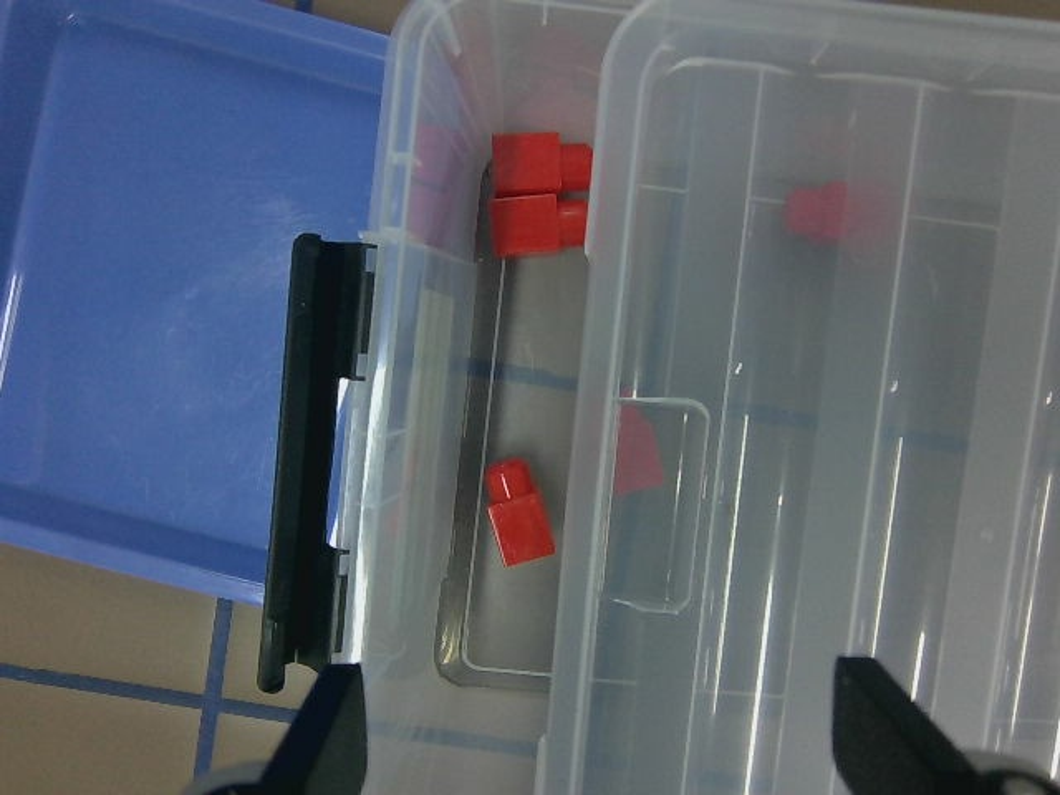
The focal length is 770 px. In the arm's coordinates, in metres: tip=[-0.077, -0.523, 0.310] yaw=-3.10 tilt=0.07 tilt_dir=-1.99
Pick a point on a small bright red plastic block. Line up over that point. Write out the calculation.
Small bright red plastic block: pixel (520, 525)
Where the gripper would land: (544, 469)
Gap right in the picture ≈ -0.015 m
Gap up in the picture ≈ -0.026 m
Picture right, in the arm's axes = (cos(yaw), sin(yaw)) = (cos(-3.10), sin(-3.10)) = (-0.999, -0.042)
Picture up, in the arm's axes = (-sin(yaw), cos(yaw)) = (0.042, -0.999)
Move = gap right × picture right + gap up × picture up = -0.015 × (-0.999, -0.042) + (-0.026) × (0.042, -0.999) = (0.014, 0.027) m
Goal = tip + move = (-0.077, -0.523) + (0.014, 0.027) = (-0.063, -0.496) m
Length of the move = √(0.014² + 0.027²) = 0.030 m
Already lined up (within 0.02 m)? 0.030 ≥ 0.02, so no
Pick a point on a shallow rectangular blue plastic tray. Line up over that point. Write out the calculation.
Shallow rectangular blue plastic tray: pixel (183, 133)
Where the gripper would land: (544, 469)
Gap right in the picture ≈ -0.207 m
Gap up in the picture ≈ 0.202 m
Picture right, in the arm's axes = (cos(yaw), sin(yaw)) = (cos(-3.10), sin(-3.10)) = (-0.999, -0.042)
Picture up, in the arm's axes = (-sin(yaw), cos(yaw)) = (0.042, -0.999)
Move = gap right × picture right + gap up × picture up = -0.207 × (-0.999, -0.042) + 0.202 × (0.042, -0.999) = (0.215, -0.193) m
Goal = tip + move = (-0.077, -0.523) + (0.215, -0.193) = (0.138, -0.716) m
Length of the move = √(0.215² + (-0.193)²) = 0.289 m
Already lined up (within 0.02 m)? 0.289 ≥ 0.02, so no
